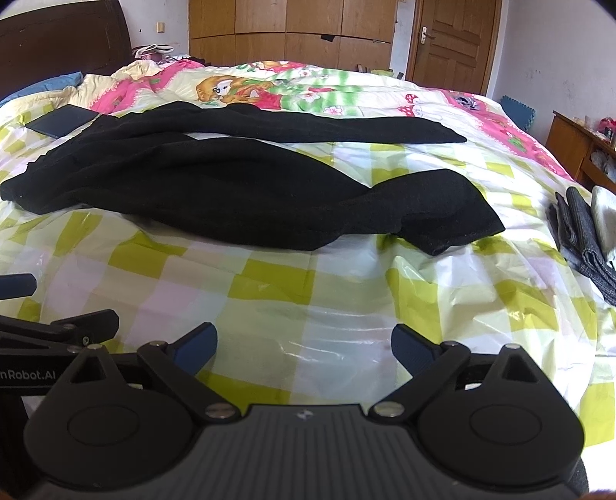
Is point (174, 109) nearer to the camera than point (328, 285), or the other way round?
point (328, 285)
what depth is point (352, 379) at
148 mm
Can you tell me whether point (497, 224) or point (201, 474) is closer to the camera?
point (201, 474)
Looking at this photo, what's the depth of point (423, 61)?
2098 mm
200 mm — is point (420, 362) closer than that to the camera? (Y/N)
Y
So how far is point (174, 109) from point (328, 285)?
428 mm
